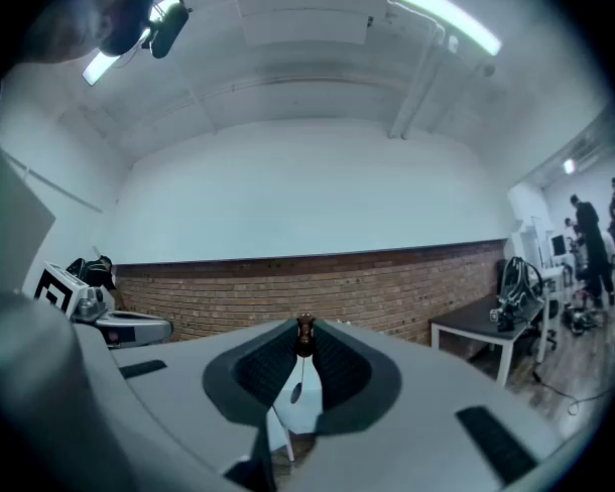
[INFO] the surface at 369,185 depth (from camera): 1.26 m
[INFO] the surface at 352,227 → the surface at 351,205 length: 0.20 m
[INFO] the surface at 328,313 z distance from camera: 1.14 m
[INFO] further back: the surface at 241,115 or the surface at 294,314: The surface at 241,115
[INFO] range the surface at 328,313 to the surface at 294,314: 0.26 m
